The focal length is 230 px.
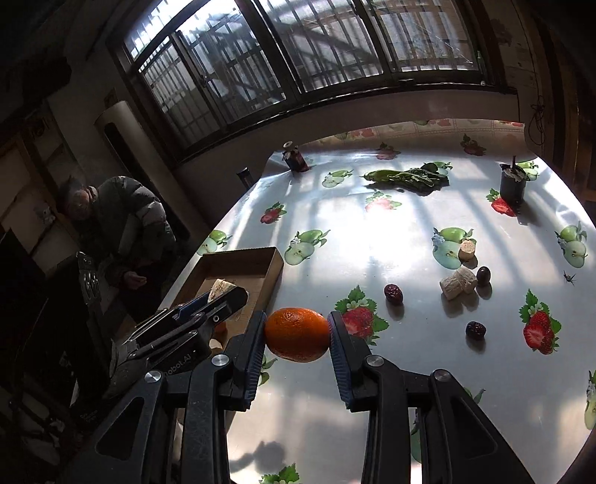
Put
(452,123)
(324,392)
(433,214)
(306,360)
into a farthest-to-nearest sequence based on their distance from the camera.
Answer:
(452,123) → (433,214) → (324,392) → (306,360)

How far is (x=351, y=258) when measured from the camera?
361mm

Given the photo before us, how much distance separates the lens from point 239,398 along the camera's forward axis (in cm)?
6.3

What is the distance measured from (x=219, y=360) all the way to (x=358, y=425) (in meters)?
0.204

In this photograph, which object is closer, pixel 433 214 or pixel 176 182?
pixel 433 214

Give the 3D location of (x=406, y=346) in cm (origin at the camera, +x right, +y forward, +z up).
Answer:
(13.1, 22.9, -10.4)

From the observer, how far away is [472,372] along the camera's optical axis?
169 millimetres

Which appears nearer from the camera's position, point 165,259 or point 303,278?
point 303,278

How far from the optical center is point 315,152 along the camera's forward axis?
2.344ft

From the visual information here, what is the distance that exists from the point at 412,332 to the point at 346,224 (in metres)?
0.242

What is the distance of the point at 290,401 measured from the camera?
0.236 metres

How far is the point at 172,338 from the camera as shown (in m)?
0.132

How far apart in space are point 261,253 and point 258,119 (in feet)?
4.566

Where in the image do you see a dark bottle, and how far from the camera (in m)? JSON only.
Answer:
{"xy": [294, 158], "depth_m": 0.680}

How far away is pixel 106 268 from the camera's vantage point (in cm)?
91.7

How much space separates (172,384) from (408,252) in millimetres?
341

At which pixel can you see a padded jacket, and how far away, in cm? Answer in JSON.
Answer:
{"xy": [127, 220], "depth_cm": 91.2}

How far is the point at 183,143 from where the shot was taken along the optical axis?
181.0 cm

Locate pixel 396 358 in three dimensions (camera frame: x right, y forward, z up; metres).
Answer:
(0.117, 0.225, -0.116)

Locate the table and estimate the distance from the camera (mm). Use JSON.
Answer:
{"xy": [391, 238], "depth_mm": 353}

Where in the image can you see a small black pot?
[513,184]
